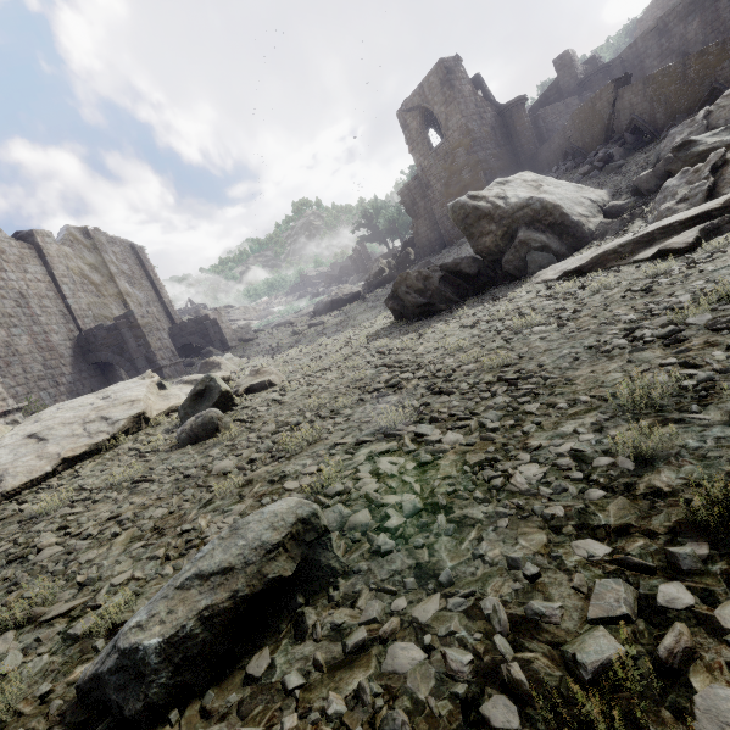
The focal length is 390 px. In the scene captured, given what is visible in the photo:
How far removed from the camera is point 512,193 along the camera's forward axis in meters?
13.1

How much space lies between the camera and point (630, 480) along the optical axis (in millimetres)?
2017

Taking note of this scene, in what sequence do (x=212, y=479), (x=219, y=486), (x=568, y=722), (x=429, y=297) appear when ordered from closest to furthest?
(x=568, y=722)
(x=219, y=486)
(x=212, y=479)
(x=429, y=297)

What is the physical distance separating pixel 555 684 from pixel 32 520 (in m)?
5.77

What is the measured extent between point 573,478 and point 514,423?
104 cm

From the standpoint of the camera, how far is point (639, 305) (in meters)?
5.23

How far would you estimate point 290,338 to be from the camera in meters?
27.0

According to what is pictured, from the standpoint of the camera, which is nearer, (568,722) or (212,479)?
(568,722)

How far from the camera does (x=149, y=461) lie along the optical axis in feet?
19.6

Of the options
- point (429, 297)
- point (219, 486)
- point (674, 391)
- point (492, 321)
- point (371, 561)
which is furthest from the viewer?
point (429, 297)

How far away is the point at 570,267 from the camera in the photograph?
30.4 ft

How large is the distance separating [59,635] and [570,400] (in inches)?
154

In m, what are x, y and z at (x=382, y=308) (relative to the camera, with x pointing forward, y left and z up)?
(25.35, -1.18, 3.70)

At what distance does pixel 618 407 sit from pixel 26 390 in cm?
2011

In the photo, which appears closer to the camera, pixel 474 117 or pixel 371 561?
pixel 371 561

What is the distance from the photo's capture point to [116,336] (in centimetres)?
1946

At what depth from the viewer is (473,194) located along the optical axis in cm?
1314

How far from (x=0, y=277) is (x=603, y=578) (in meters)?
22.9

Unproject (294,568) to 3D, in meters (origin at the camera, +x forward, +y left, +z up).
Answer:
(1.97, 0.35, -1.01)

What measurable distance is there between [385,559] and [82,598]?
2222 millimetres

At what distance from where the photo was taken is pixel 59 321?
1903cm

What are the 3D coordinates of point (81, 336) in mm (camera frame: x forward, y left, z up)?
(19572, 13939, 1418)

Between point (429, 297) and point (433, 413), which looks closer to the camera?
point (433, 413)
